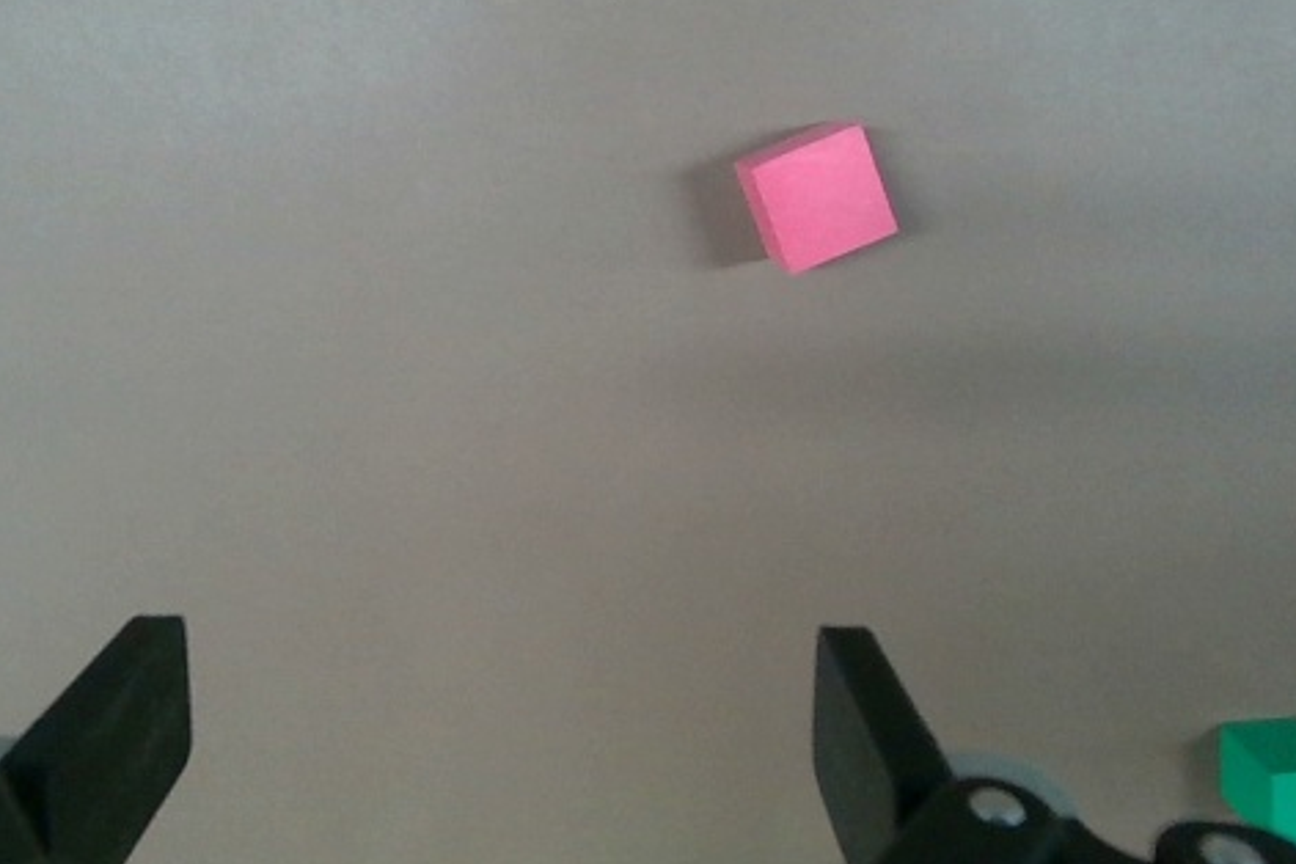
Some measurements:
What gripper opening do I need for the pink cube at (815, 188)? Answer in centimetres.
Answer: Approximately 6.6 cm.
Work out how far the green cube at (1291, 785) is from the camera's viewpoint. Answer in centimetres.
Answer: Approximately 59.9 cm.
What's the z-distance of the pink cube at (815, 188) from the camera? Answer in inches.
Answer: Approximately 21.1 in.
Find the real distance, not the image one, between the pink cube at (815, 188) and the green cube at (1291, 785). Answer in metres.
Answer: Approximately 0.443 m.
